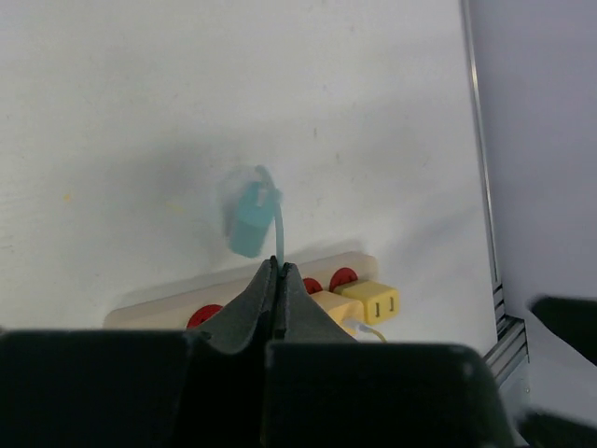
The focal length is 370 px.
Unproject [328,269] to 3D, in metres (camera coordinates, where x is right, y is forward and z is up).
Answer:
(0.029, 0.337, -0.039)

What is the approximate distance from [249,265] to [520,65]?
19.32 inches

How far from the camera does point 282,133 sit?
33.1 cm

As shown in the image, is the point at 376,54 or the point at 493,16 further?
the point at 493,16

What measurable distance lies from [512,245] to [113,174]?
0.62 m

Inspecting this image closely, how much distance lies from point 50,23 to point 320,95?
8.58 inches

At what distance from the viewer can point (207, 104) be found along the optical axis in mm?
288

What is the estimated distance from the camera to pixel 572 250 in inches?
21.53

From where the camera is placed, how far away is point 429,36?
0.45 metres

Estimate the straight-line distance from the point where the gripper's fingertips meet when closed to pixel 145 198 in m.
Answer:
0.16

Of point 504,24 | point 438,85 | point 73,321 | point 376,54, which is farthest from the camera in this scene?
point 504,24

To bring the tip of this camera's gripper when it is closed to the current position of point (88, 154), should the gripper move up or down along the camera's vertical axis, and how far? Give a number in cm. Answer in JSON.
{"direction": "up", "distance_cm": 6.6}

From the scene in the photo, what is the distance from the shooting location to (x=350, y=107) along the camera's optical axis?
14.87 inches

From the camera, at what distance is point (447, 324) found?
510mm

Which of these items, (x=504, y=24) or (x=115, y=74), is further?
(x=504, y=24)

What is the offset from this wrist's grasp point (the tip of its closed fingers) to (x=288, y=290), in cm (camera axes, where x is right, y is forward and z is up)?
(0.3, -4.2, -0.1)

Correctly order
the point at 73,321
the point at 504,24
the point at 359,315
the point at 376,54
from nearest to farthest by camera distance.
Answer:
the point at 73,321
the point at 359,315
the point at 376,54
the point at 504,24

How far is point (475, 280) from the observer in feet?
1.80

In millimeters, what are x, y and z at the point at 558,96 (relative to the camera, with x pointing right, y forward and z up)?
(358, 495, 178)

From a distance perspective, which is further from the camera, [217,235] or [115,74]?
[217,235]

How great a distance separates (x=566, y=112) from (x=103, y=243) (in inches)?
22.96

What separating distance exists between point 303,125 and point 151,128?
13.9 centimetres

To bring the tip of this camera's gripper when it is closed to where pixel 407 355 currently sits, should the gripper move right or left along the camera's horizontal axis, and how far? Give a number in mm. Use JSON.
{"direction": "right", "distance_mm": 16}

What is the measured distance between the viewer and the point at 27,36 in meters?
0.22

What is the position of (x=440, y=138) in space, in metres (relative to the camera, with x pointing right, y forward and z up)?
(0.187, 0.474, 0.114)

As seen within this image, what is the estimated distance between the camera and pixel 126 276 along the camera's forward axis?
0.26m

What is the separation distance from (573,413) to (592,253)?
1.043 feet
